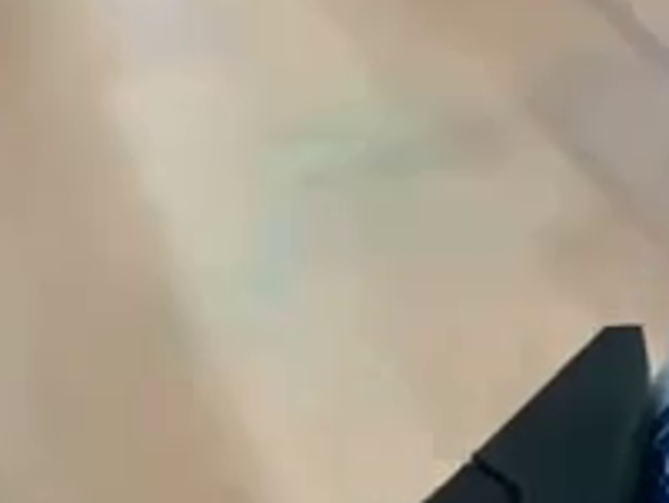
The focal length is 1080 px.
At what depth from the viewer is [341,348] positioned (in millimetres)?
340

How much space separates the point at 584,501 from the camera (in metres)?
0.07

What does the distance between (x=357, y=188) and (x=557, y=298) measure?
3.49 inches

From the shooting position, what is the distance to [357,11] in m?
0.47

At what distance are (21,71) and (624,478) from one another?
43.3cm

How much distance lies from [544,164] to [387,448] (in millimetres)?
125

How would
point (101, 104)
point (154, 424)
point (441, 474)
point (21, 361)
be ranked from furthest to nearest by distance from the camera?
point (101, 104) → point (21, 361) → point (154, 424) → point (441, 474)

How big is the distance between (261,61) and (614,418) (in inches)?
15.18

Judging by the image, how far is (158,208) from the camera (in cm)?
40.0

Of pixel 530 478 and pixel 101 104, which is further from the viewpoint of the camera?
pixel 101 104

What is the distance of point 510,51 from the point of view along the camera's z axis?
0.43 metres

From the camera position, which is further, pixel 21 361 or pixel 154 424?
pixel 21 361

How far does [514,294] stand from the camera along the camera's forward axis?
342 millimetres

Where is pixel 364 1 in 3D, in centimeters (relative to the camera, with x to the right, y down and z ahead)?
(1.4, -10.8, 47.3)

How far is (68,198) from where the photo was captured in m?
0.41

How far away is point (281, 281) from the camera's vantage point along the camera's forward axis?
1.198ft

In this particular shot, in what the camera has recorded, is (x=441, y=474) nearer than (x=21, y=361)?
Yes

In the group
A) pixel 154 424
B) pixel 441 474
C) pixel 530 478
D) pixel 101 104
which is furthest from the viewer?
pixel 101 104

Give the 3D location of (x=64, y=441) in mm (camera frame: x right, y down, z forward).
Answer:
(-72, 53, 337)

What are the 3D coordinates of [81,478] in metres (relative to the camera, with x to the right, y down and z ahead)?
(-0.066, 0.061, 0.327)

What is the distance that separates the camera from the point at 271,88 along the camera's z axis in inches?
17.27

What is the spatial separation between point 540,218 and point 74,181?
0.550 feet

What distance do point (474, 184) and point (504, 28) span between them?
96mm
